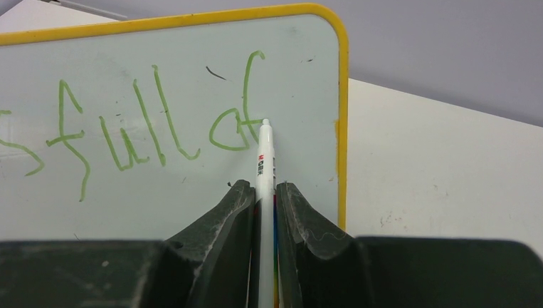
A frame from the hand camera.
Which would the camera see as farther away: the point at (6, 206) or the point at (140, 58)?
point at (6, 206)
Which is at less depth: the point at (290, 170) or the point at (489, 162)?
point at (290, 170)
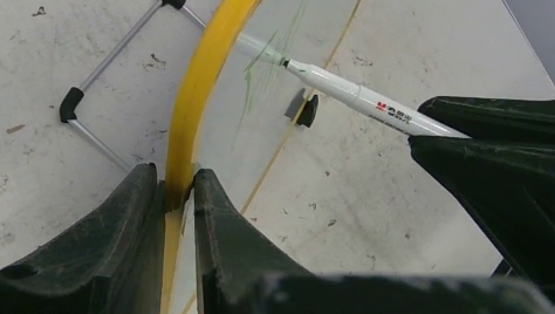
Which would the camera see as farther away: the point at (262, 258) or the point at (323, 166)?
point at (323, 166)
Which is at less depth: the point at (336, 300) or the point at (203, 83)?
point at (336, 300)
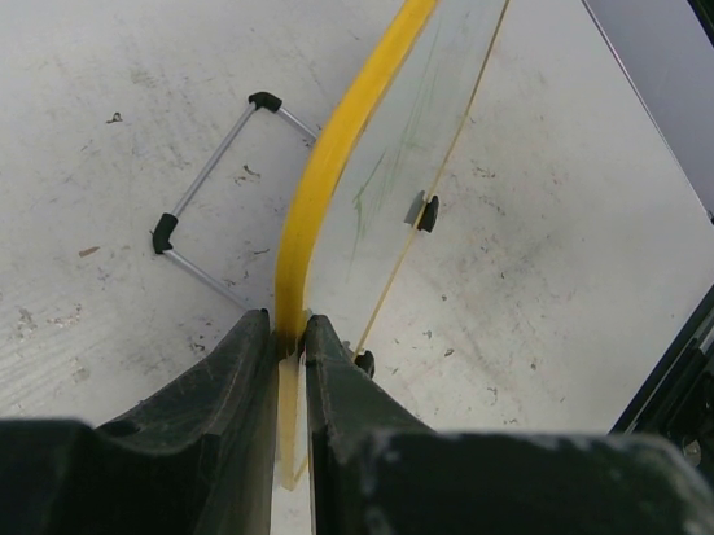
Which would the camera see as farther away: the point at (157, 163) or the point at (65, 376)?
point at (157, 163)
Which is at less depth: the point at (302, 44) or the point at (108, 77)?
point at (108, 77)
